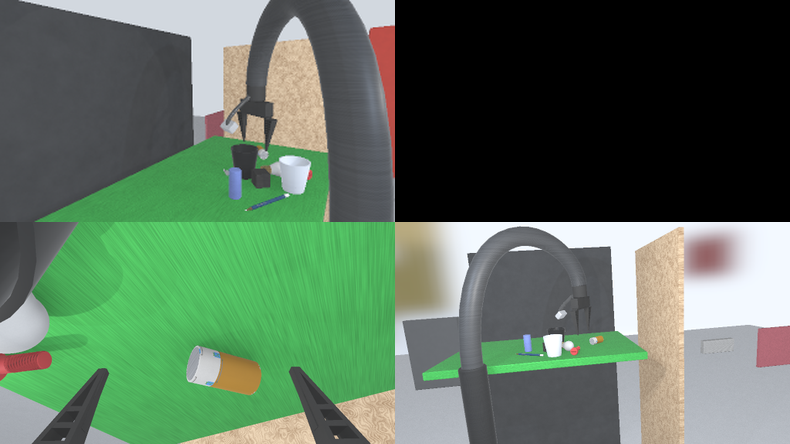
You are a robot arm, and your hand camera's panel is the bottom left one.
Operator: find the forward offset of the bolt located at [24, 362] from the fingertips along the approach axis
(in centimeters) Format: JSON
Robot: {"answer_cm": 3.3}
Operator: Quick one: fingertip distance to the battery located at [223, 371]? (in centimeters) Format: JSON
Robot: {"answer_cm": 5.4}
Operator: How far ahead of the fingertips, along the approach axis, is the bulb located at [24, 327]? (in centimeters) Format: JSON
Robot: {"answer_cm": 2.1}
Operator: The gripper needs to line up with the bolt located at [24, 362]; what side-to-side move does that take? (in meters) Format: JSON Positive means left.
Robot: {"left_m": 0.144}
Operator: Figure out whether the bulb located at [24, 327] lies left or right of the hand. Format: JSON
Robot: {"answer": "left"}
